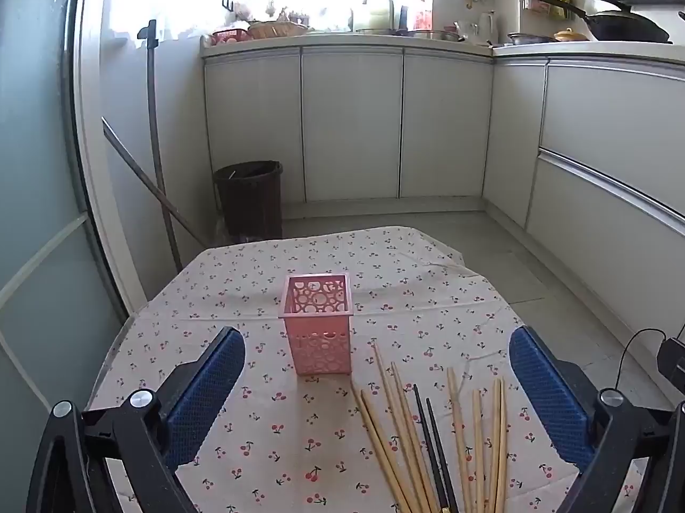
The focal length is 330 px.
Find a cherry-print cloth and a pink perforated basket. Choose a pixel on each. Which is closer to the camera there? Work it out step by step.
Cherry-print cloth: at (286, 481), depth ≈ 23.8 cm
Pink perforated basket: at (321, 318), depth ≈ 32.7 cm
Depths: 23.8 < 32.7
Closer to the camera: cherry-print cloth
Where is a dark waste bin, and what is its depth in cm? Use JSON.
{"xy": [250, 188], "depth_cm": 102.0}
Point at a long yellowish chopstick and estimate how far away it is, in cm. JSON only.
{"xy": [451, 373], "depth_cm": 36.7}
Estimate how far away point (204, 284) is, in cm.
52.3
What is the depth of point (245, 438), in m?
0.276
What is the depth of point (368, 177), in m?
1.370
